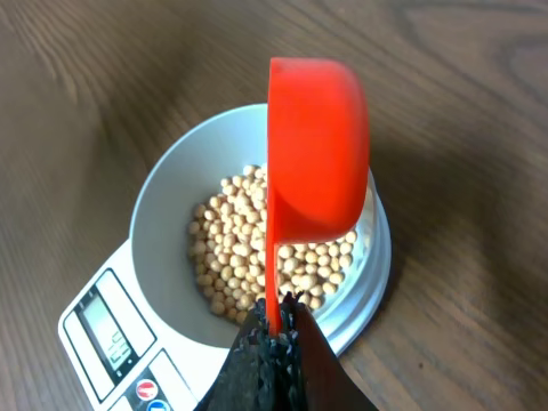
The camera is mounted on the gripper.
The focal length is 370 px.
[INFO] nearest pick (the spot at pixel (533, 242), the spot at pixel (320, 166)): The spot at pixel (320, 166).
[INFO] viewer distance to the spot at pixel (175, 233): 8.2 inches.
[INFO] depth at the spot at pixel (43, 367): 10.5 inches.
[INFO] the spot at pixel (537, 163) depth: 8.7 inches.
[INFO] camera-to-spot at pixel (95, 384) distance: 9.2 inches.
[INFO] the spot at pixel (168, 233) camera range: 8.0 inches.
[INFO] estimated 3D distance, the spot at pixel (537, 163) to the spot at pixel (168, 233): 8.7 inches.
